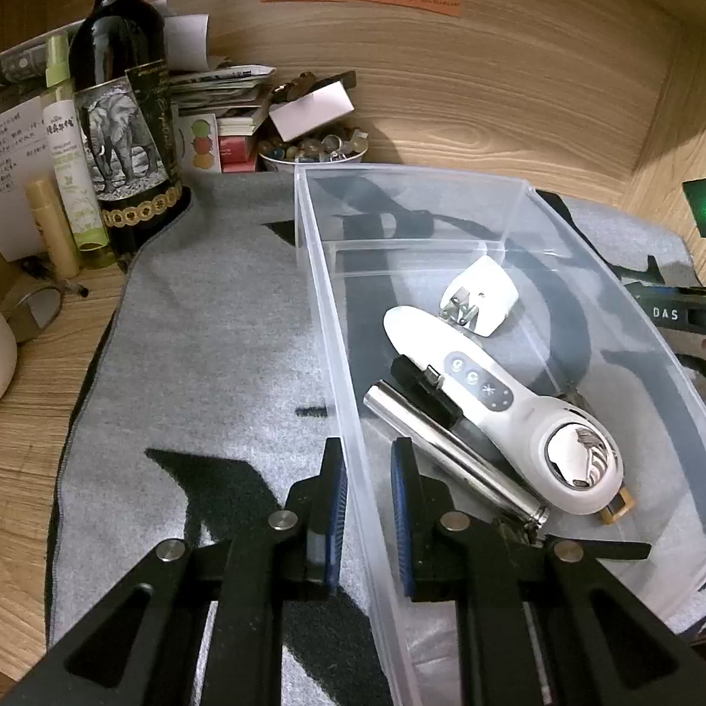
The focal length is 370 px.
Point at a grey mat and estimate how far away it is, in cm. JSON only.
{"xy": [216, 341], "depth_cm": 20.2}
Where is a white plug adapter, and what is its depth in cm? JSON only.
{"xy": [483, 293], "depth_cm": 20.3}
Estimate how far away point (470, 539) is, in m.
0.07
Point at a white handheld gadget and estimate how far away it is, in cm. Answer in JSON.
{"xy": [498, 402], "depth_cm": 16.6}
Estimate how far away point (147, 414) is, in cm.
16.7
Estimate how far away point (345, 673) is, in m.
0.10
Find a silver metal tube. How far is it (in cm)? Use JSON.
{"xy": [450, 450], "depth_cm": 15.9}
